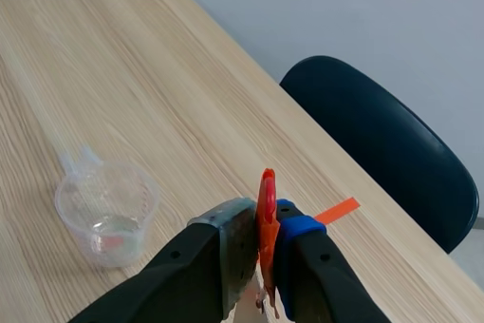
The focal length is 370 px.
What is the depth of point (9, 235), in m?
0.396
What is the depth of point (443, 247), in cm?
57.4
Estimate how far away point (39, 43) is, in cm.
58.7
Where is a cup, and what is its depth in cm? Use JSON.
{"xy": [105, 200], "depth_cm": 45.4}
